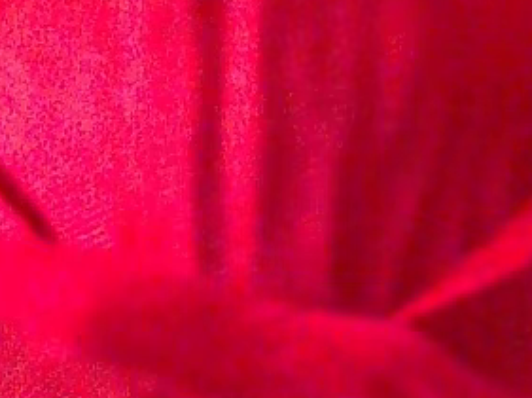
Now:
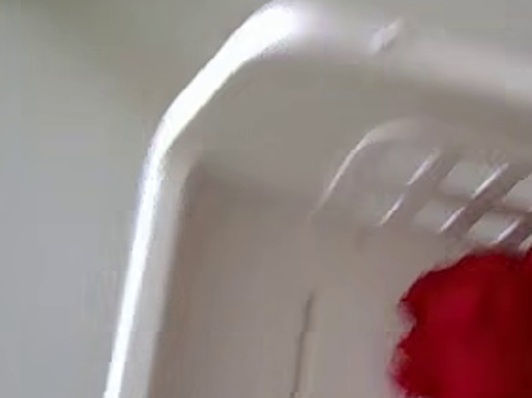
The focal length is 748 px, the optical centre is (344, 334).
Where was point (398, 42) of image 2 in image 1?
out of view
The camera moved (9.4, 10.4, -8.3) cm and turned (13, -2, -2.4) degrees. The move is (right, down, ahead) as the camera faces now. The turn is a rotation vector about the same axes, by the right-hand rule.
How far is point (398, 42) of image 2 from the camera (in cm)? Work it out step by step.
Same point in image 1: out of view, so can't triangulate
Estimated depth ~ 21.7 cm
